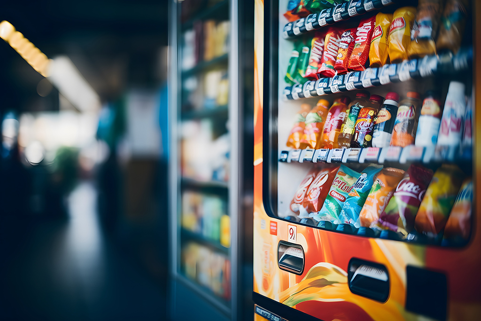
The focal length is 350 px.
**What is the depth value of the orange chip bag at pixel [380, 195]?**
109.4 centimetres

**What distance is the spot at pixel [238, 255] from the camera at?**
157.5 centimetres

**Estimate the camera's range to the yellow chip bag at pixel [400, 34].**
106.0 centimetres

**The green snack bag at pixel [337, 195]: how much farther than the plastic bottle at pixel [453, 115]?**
28.4 centimetres

